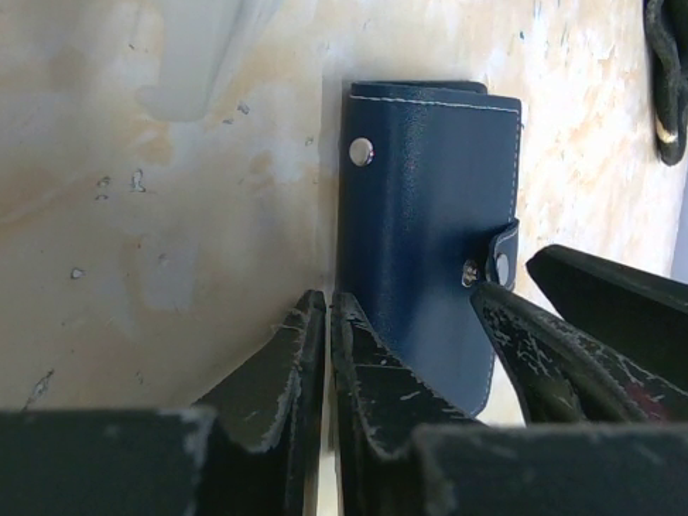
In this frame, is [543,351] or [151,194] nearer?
[151,194]

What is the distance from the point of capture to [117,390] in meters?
0.113

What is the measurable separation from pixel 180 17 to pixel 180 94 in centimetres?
1.4

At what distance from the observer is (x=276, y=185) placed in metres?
0.136

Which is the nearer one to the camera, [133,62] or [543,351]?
[133,62]

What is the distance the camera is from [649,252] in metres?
0.480

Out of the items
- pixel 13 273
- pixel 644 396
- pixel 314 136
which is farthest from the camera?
pixel 314 136

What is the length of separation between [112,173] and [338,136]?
0.205ft

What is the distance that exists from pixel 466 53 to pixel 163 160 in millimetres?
120

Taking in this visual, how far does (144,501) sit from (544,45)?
250 millimetres

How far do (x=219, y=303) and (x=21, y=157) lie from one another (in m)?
0.052

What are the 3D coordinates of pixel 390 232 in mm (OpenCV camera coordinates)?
(11, -6, 151)

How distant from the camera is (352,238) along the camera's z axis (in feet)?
0.500

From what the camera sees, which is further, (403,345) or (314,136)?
(403,345)

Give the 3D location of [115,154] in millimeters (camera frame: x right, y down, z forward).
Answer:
(-39, -18, 102)

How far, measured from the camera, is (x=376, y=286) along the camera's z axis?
0.154m

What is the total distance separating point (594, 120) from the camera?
0.309 m

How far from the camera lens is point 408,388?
0.090 metres

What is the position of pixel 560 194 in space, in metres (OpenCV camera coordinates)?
(0.101, -0.030, 0.288)

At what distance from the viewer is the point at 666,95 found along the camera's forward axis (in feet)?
1.267

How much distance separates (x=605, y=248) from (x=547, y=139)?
0.134 m

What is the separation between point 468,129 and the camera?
0.547ft

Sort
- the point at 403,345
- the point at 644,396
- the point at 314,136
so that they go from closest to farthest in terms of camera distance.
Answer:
the point at 644,396
the point at 314,136
the point at 403,345
